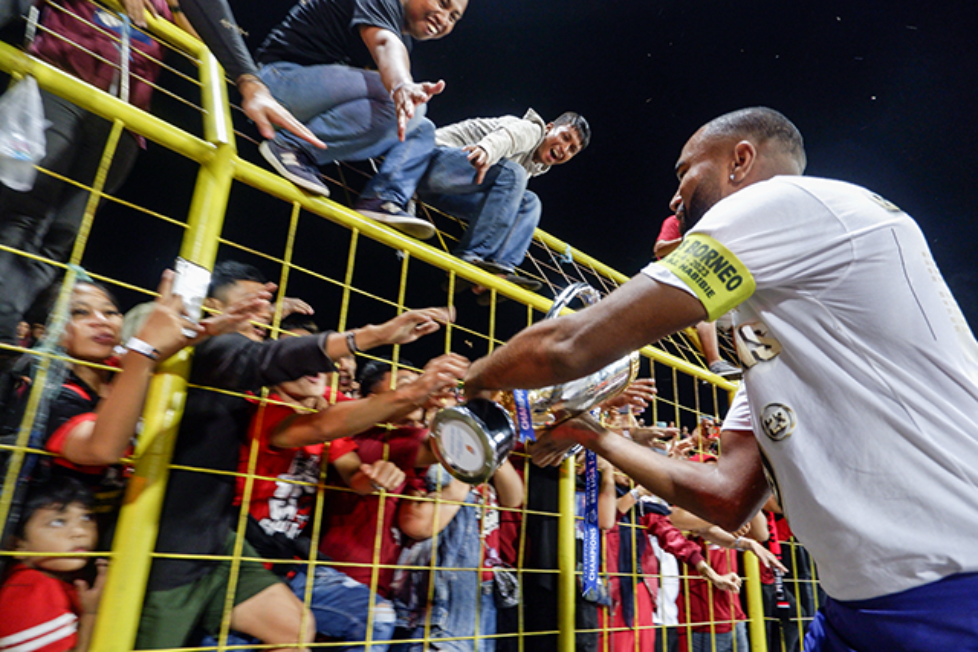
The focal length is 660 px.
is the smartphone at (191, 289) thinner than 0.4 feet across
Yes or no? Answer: yes
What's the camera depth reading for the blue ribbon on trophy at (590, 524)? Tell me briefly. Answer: About 6 feet from the camera.
